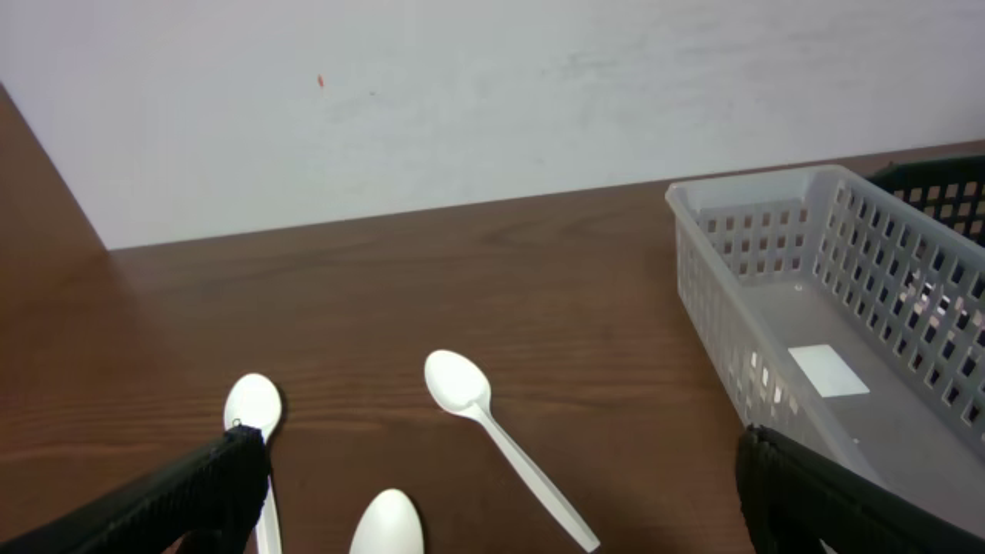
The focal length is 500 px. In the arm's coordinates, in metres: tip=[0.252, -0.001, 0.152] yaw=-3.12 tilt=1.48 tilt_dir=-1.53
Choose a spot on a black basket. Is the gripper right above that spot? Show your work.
Black basket: pixel (939, 185)
Going straight down, the gripper lands: below the image
Gap right in the image ≈ 0.302 m
Gap up in the image ≈ 0.268 m
Image right, in the arm's axes = (cos(yaw), sin(yaw)) = (cos(-3.12), sin(-3.12)) = (-1.000, -0.022)
Image up, in the arm's axes = (-sin(yaw), cos(yaw)) = (0.022, -1.000)
Move = gap right × image right + gap up × image up = 0.302 × (-1.000, -0.022) + 0.268 × (0.022, -1.000) = (-0.296, -0.275) m
Goal = tip + move = (0.252, -0.001) + (-0.296, -0.275) = (-0.044, -0.276) m
Length of the move = √((-0.296)² + (-0.275)²) = 0.404 m
Lined up (within 0.02 m)? 0.404 ≥ 0.02, so no
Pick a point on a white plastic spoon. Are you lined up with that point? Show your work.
White plastic spoon: pixel (391, 510)
Going straight down, the gripper lands: below the image
Gap right in the image ≈ -0.076 m
Gap up in the image ≈ 0.098 m
Image right, in the arm's axes = (cos(yaw), sin(yaw)) = (cos(-3.12), sin(-3.12)) = (-1.000, -0.022)
Image up, in the arm's axes = (-sin(yaw), cos(yaw)) = (0.022, -1.000)
Move = gap right × image right + gap up × image up = -0.076 × (-1.000, -0.022) + 0.098 × (0.022, -1.000) = (0.078, -0.096) m
Goal = tip + move = (0.252, -0.001) + (0.078, -0.096) = (0.330, -0.097) m
Length of the move = √(0.078² + (-0.096)²) = 0.124 m
Lined up (within 0.02 m)? 0.124 ≥ 0.02, so no
